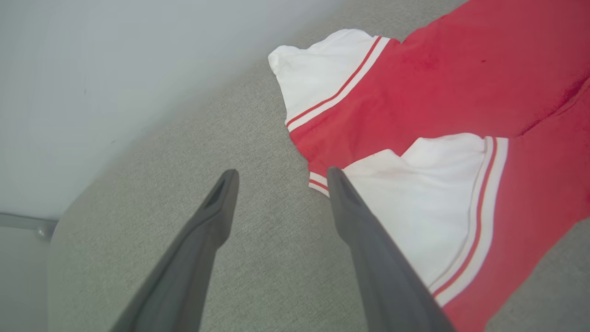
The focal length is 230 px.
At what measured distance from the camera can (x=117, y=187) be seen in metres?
0.324

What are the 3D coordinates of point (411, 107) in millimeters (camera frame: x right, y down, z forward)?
(124, -55, 241)

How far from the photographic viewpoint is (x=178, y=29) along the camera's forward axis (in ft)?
1.255

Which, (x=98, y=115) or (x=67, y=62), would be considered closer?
(x=67, y=62)

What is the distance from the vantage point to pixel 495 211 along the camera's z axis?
179mm

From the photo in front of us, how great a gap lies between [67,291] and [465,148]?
49.4 cm

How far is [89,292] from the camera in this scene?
0.261 meters

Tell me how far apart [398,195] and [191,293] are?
18.4 centimetres

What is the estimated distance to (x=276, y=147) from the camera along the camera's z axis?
268 mm

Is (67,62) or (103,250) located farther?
(67,62)

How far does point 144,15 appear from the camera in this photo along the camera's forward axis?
0.344 metres

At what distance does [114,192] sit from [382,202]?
0.366 metres

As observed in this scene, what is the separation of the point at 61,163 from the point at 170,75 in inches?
11.79

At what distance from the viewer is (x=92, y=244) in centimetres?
29.0

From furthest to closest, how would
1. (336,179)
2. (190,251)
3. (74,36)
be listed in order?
1. (74,36)
2. (336,179)
3. (190,251)

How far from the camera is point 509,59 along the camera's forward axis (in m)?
0.239

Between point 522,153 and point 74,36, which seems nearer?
point 522,153

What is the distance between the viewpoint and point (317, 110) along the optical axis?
266 millimetres

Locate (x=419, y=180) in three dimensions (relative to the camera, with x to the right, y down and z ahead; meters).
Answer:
(0.109, 0.019, 0.200)

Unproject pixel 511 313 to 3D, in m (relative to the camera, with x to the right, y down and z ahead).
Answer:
(0.167, 0.120, 0.164)

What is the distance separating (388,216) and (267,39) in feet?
1.428

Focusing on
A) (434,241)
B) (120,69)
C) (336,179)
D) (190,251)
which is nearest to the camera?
(190,251)

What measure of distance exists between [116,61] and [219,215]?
43.8cm
